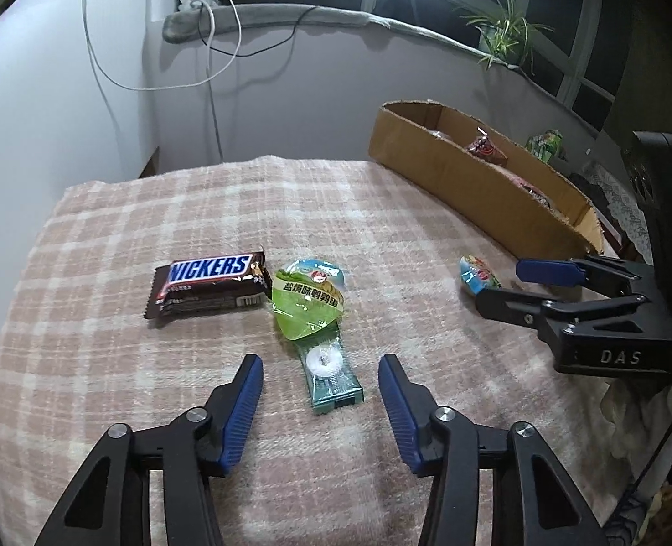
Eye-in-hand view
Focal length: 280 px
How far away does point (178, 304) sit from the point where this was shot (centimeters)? 13.0
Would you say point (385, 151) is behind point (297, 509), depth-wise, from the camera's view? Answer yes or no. Yes
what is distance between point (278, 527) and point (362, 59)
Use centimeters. 70.5
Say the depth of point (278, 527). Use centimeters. 7.7
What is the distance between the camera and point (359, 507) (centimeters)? 8.8
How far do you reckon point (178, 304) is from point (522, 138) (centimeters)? 102.2
